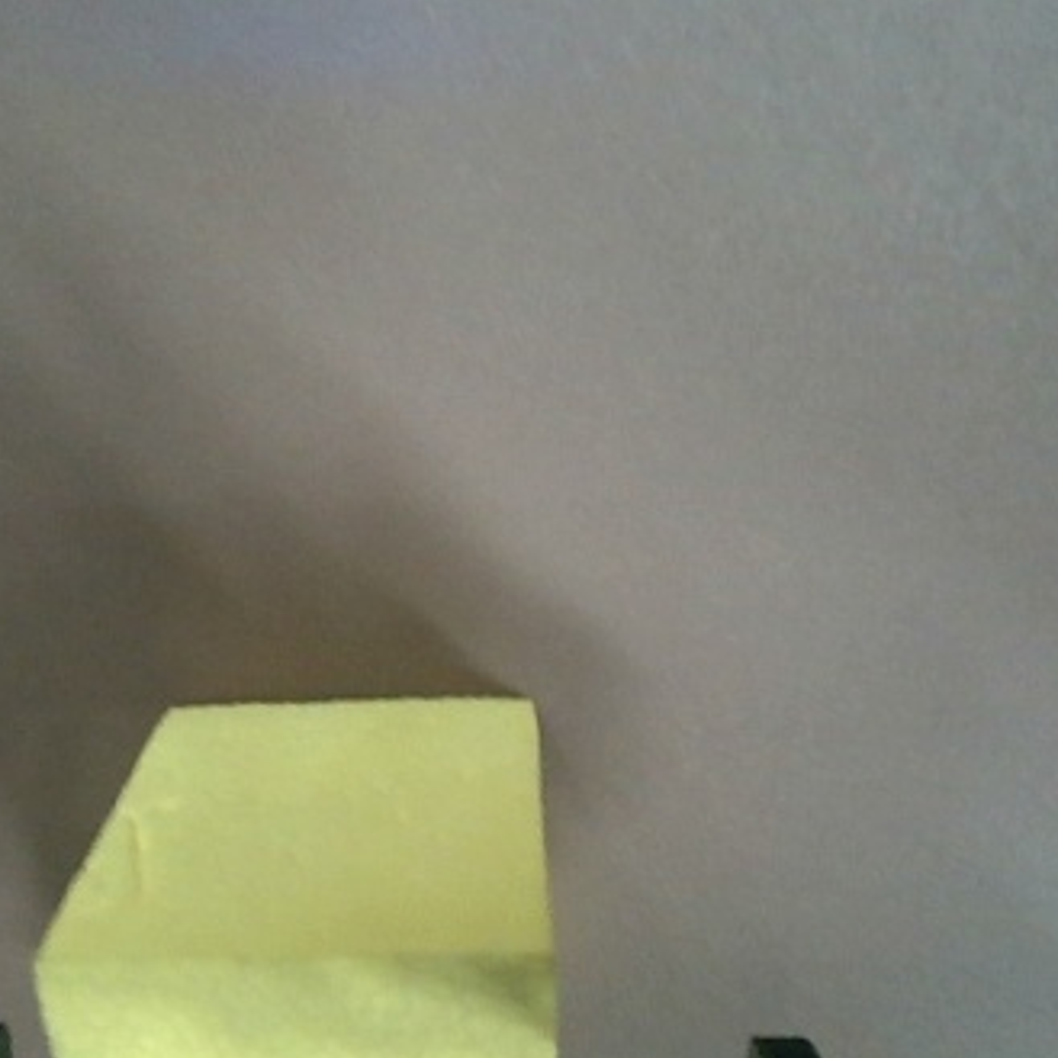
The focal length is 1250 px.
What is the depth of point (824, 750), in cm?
19.5
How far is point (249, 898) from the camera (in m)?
0.144
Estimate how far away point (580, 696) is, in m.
0.193
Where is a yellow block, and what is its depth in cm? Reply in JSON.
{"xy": [297, 982], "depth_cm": 13.4}
